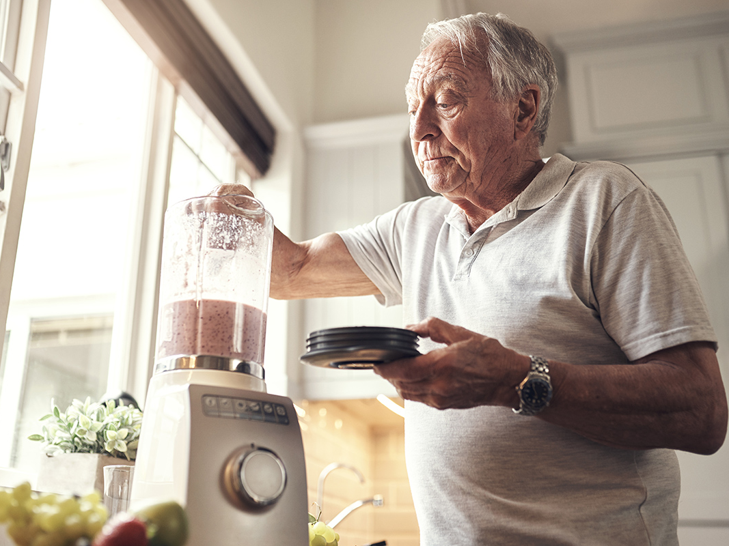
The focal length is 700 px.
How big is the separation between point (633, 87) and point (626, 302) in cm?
243

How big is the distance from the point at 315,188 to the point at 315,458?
1.02 metres

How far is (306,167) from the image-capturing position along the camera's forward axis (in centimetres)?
275

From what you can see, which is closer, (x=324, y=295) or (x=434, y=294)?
(x=434, y=294)

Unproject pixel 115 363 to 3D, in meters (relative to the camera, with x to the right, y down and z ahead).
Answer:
(-0.63, 0.23, 1.77)

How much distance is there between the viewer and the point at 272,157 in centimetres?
261

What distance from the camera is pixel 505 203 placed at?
4.14 ft

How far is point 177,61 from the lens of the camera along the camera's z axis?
1.94m

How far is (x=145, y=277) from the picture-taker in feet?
6.14

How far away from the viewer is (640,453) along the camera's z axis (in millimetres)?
1018

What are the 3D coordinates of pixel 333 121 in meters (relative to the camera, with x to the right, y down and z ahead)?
(-0.13, -0.62, 2.83)

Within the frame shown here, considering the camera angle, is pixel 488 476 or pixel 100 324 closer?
pixel 488 476

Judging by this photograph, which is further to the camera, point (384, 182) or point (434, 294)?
point (384, 182)

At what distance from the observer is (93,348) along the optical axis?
169cm

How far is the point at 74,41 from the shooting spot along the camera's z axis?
5.44 ft

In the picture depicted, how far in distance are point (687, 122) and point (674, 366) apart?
7.89ft

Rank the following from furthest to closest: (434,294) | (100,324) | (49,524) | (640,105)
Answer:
(640,105), (100,324), (434,294), (49,524)

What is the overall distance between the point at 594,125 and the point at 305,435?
186 centimetres

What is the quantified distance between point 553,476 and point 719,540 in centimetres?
185

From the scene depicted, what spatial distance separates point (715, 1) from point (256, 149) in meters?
2.29

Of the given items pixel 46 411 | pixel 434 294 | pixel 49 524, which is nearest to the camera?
pixel 49 524

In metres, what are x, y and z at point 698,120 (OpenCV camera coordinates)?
(1.43, -0.65, 2.97)

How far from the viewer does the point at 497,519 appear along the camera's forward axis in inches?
39.9
